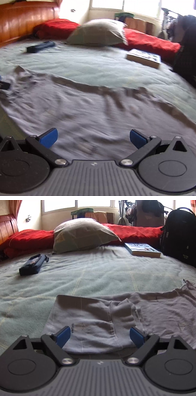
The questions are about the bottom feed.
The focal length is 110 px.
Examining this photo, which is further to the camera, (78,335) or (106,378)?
(78,335)

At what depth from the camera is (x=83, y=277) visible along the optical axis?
33.2cm

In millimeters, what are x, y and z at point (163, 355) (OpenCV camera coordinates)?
(42, 37, 56)

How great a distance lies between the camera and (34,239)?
681 mm

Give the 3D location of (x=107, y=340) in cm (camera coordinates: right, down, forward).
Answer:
(1.3, 6.0, 15.1)

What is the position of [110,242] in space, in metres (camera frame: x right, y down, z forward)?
(0.088, -0.398, 0.739)

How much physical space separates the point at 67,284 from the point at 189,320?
0.32m

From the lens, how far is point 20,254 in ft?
2.33

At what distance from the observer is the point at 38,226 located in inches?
71.17

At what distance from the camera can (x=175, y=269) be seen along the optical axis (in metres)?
0.41

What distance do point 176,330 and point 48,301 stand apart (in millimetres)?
274

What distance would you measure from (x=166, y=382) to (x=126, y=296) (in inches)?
8.18

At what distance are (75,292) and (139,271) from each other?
243 millimetres

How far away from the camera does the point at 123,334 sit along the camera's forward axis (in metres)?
0.16

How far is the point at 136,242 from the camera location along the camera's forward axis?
755 mm

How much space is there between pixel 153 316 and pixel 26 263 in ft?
1.72

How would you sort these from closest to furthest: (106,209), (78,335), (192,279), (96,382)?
1. (96,382)
2. (78,335)
3. (192,279)
4. (106,209)

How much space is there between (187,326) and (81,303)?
0.739 feet

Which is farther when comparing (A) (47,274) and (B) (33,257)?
(B) (33,257)

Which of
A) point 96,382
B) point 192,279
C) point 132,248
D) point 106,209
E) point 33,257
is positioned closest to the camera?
point 96,382

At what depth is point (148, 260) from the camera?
48.9 cm

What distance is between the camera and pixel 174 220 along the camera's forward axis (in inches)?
20.09
